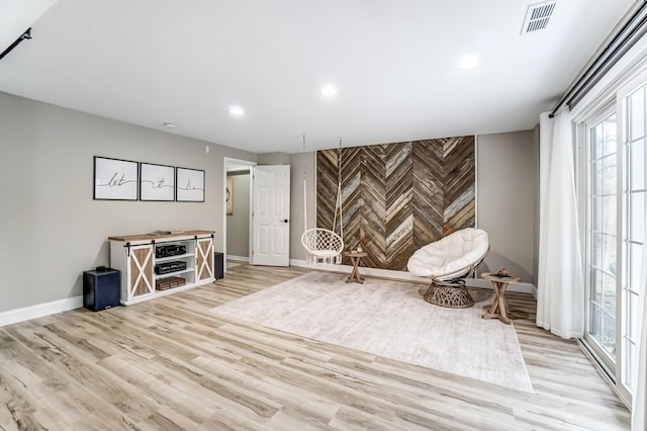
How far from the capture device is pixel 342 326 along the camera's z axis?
3168mm

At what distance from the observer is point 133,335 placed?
288 centimetres

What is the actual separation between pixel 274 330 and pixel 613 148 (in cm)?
352

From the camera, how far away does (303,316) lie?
346cm

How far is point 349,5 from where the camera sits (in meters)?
1.76

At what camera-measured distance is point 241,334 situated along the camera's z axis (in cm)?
292

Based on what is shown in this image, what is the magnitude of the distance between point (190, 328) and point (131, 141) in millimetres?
3003

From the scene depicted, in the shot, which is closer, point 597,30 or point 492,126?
point 597,30

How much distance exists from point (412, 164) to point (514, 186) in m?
1.67

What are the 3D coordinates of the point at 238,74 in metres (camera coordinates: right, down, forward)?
(-0.82, -1.35, 2.70)

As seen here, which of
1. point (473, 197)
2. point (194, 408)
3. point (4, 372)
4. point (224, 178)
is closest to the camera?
point (194, 408)

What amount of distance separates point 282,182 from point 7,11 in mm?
4831

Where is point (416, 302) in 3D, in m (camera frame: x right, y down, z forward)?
(1.31, 1.23, 4.02)

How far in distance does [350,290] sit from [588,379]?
2.89m

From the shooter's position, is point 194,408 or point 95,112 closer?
point 194,408

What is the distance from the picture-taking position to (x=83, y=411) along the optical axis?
1.80 meters

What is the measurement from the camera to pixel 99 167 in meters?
3.89

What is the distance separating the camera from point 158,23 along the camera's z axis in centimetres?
195

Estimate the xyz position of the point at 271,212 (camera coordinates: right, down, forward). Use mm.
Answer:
(-1195, -58, 6488)

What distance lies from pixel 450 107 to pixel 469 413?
3212 millimetres

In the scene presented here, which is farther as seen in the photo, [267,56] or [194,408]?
[267,56]

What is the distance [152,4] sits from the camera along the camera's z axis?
1.77 m

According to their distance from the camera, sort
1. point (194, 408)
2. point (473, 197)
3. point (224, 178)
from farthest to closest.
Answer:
point (224, 178), point (473, 197), point (194, 408)
